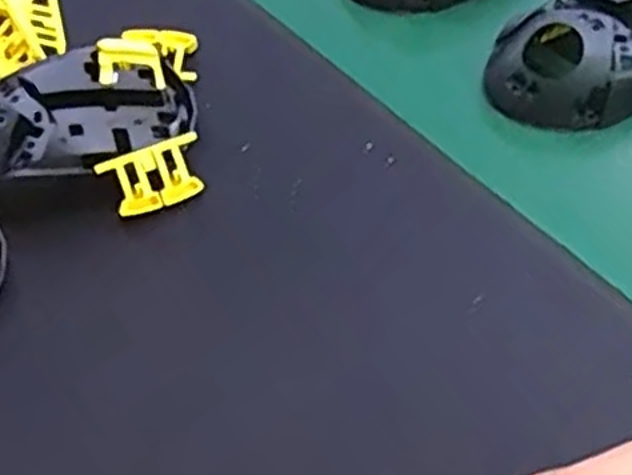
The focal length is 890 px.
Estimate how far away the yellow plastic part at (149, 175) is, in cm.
38.0
